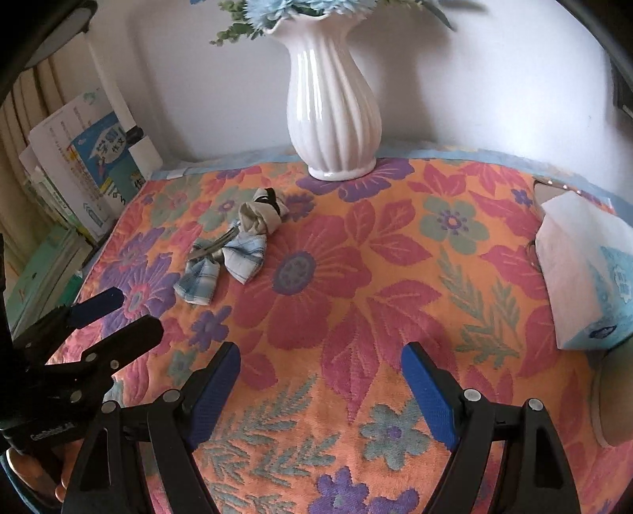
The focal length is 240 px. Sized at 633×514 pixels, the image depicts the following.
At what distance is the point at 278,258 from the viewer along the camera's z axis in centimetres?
18.1

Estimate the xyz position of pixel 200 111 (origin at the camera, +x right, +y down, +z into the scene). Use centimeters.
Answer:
(-19.9, -28.5, 30.2)

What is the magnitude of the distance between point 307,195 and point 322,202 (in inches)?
0.83

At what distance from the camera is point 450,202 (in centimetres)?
18.2

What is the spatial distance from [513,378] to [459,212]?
0.136m

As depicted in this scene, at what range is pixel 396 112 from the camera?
25.4 centimetres

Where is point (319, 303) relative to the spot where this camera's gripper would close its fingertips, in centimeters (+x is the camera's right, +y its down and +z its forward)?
(-0.1, -2.2, 2.1)

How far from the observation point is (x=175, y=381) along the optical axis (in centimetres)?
13.4

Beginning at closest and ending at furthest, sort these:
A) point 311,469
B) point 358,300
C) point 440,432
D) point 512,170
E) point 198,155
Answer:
point 440,432
point 311,469
point 358,300
point 512,170
point 198,155

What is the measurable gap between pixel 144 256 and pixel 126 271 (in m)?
0.032

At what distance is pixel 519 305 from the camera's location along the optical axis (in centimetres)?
11.6

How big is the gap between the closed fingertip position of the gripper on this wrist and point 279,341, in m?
0.026

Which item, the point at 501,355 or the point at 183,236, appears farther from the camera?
the point at 183,236

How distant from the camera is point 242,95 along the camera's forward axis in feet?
0.902

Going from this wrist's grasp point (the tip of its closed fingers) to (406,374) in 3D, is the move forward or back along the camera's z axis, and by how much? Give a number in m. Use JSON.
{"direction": "back", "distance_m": 0.024}

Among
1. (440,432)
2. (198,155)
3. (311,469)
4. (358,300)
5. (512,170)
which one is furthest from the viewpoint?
(198,155)

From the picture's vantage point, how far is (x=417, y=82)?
0.211 m

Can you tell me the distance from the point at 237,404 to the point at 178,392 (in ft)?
0.192

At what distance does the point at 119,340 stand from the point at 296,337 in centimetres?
10.1

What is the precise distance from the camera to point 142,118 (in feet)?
1.030

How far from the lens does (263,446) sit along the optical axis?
10.2cm

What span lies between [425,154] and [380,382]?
248 mm

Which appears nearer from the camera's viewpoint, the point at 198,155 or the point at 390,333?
the point at 390,333

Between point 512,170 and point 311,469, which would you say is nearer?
point 311,469

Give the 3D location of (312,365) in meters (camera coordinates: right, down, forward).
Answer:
(-0.003, 0.046, 0.126)

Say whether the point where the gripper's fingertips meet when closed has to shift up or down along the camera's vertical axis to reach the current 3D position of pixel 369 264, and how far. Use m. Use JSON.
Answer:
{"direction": "up", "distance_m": 0.047}

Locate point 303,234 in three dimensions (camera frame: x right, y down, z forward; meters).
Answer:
(-0.012, -0.036, 0.191)
